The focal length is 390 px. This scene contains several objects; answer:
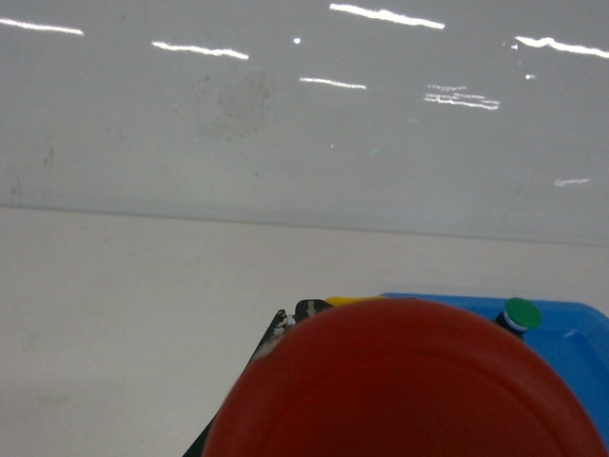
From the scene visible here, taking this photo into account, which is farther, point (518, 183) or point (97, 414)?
point (518, 183)

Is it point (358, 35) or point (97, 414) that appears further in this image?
point (358, 35)

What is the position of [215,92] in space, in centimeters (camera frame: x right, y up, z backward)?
(-12.5, 18.5, -48.4)

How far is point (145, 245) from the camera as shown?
49.4cm

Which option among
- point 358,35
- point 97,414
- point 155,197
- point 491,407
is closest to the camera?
point 491,407

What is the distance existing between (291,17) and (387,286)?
13.96 inches

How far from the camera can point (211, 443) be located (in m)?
0.067

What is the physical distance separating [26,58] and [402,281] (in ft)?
1.741

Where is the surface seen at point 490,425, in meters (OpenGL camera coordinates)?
(0.029, -0.031, -0.063)

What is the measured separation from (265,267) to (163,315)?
139 millimetres

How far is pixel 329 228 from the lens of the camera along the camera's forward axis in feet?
1.910

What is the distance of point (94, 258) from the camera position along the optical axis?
465mm

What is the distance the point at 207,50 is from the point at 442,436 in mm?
497

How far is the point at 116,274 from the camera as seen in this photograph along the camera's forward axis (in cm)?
45.4

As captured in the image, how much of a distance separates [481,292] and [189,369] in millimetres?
392

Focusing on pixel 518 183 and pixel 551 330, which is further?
pixel 518 183

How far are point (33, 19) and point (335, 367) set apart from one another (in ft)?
1.780

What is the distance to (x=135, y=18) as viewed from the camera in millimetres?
433

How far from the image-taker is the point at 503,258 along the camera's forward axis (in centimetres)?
60.2

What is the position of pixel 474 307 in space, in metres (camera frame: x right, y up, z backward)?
(0.193, -0.083, -0.462)

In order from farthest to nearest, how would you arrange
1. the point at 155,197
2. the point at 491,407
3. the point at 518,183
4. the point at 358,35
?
the point at 518,183, the point at 155,197, the point at 358,35, the point at 491,407

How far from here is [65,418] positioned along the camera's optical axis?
335 mm

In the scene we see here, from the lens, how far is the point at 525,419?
0.064 meters
